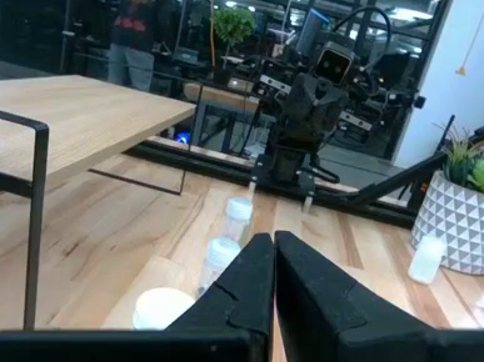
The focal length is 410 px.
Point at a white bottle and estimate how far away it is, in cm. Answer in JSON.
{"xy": [432, 250], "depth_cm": 55.2}
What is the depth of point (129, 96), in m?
0.543
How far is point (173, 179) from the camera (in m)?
0.709
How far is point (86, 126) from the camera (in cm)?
36.5
